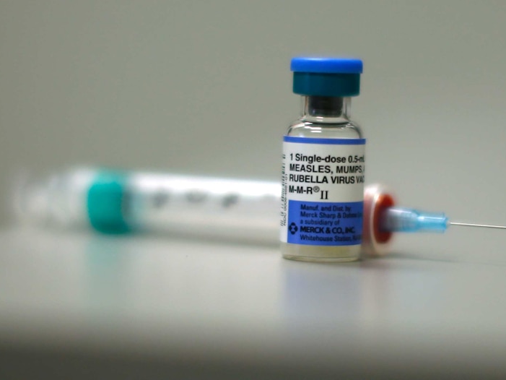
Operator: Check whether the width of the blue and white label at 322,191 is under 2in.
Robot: Yes
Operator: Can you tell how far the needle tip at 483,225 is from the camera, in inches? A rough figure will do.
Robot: Depth: 10in.
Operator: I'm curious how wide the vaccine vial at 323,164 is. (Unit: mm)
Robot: I'd put it at 16mm.
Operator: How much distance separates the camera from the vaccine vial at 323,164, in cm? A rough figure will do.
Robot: I'd say 25cm.
